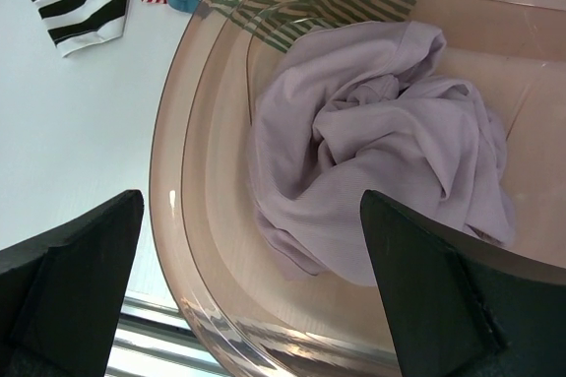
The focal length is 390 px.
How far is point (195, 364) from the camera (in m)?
0.38
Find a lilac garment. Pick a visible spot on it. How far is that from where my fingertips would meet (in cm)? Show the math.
Where the fingertips would meet: at (250, 200), depth ~ 14.9 cm
Lilac garment: at (352, 118), depth ~ 29.8 cm
Forward = object depth - fingertip depth = 29.8 - 14.9 = 14.9 cm
Right of the fingertips ~ 7.7 cm
Down from the fingertips ~ -4.4 cm
Total distance = sqrt(forward**2 + right**2 + down**2) = sqrt(14.9**2 + 7.7**2 + (-4.4)**2) = 17.3 cm
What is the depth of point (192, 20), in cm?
30.5
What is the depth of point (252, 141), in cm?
33.1
